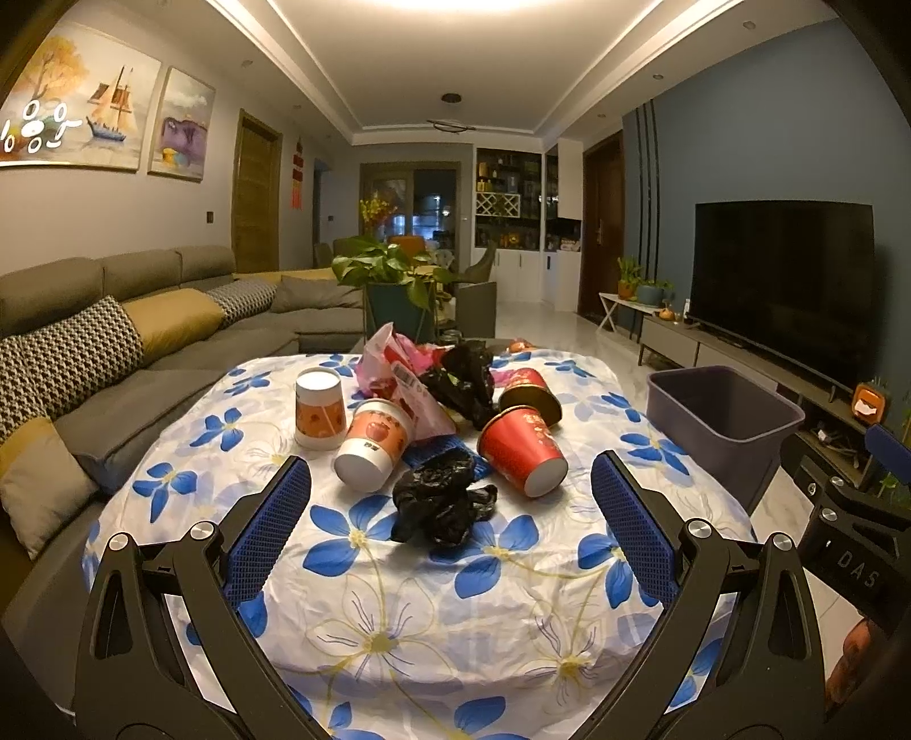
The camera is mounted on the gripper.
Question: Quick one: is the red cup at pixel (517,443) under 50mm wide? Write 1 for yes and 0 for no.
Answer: 0

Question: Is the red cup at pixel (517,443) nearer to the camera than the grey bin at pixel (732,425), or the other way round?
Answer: The red cup is closest.

